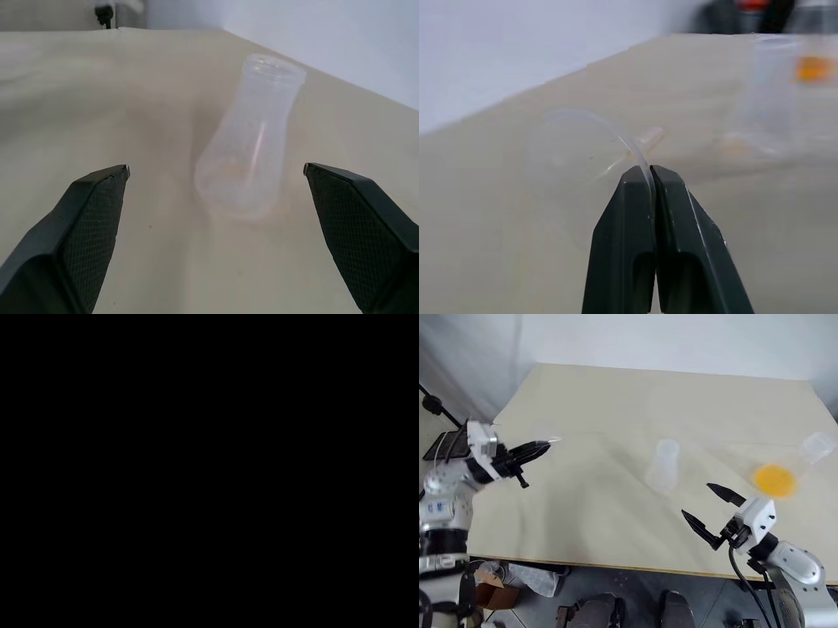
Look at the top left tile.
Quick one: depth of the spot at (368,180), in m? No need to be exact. Approximately 0.07 m.
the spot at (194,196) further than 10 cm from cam Yes.
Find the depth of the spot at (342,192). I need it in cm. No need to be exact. Approximately 8 cm.
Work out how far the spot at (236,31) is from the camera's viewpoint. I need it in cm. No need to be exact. Approximately 84 cm.
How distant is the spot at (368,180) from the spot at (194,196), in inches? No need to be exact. Approximately 7 in.
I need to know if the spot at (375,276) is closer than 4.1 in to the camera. Yes.
